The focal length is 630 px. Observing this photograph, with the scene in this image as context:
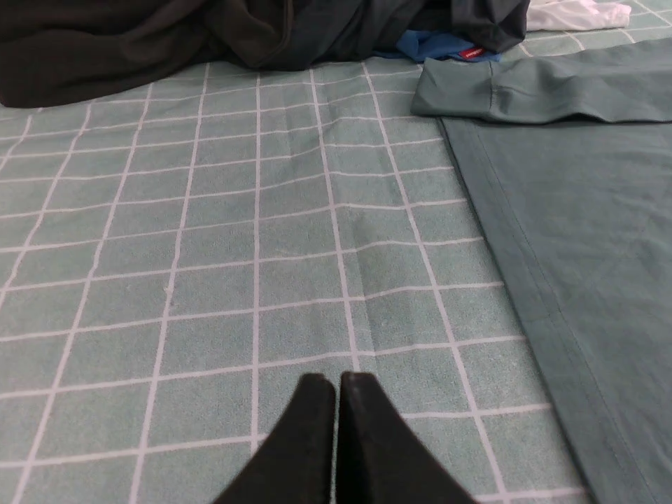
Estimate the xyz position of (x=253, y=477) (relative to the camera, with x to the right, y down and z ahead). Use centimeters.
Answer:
(-1.0, 2.8, 7.9)

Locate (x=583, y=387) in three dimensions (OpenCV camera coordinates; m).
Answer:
(0.108, 0.059, 0.278)

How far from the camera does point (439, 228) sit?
376 millimetres

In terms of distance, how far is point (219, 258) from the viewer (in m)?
0.37

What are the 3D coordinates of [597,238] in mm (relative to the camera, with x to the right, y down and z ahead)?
(146, -8, 358)

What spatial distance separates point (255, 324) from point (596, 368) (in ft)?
0.53

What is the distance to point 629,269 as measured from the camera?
1.100ft

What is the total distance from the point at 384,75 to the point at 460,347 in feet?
1.06

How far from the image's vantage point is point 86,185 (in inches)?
17.48

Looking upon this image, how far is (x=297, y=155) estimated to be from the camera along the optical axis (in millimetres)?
455

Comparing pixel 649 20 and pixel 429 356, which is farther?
pixel 649 20

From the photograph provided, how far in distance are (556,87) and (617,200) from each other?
0.15 metres

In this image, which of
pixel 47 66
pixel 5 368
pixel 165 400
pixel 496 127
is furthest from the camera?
pixel 47 66

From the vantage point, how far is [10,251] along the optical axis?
389 mm

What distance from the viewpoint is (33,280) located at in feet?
1.20

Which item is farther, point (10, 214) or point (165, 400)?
point (10, 214)

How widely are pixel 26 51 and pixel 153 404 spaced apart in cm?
38.5

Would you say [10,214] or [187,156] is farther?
[187,156]

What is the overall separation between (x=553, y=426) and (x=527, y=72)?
0.34 metres

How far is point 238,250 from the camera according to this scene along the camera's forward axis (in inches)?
14.71

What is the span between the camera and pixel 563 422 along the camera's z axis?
0.26 m

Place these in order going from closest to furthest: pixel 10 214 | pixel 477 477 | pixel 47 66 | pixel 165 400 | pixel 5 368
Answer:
pixel 477 477, pixel 165 400, pixel 5 368, pixel 10 214, pixel 47 66

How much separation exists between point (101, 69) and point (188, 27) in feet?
0.28
